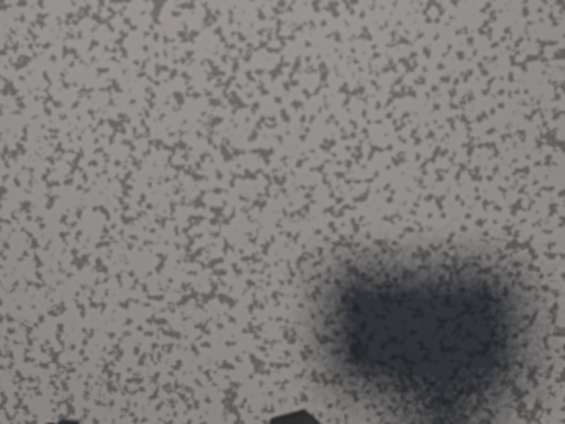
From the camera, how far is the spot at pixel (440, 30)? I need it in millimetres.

132 millimetres

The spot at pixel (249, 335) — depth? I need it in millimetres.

147 millimetres

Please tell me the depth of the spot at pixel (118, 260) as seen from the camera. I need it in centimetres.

14.4 centimetres

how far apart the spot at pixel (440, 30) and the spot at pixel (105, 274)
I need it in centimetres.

8.2 centimetres

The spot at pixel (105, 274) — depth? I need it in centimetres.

14.5 centimetres

